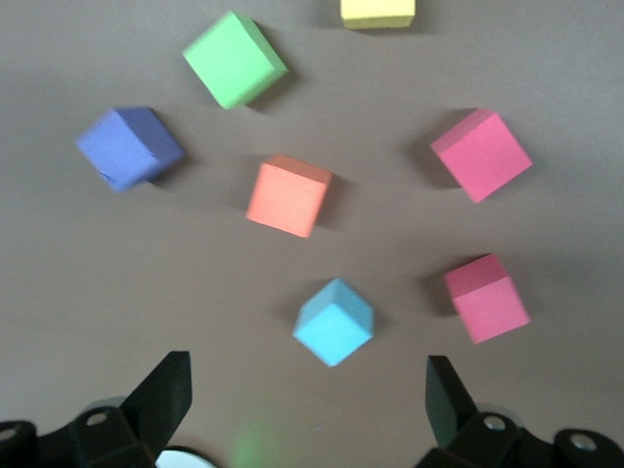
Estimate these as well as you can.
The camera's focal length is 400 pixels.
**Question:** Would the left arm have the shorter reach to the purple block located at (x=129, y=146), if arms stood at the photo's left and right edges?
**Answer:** yes

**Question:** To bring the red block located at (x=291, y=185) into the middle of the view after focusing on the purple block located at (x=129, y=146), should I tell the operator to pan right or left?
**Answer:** right

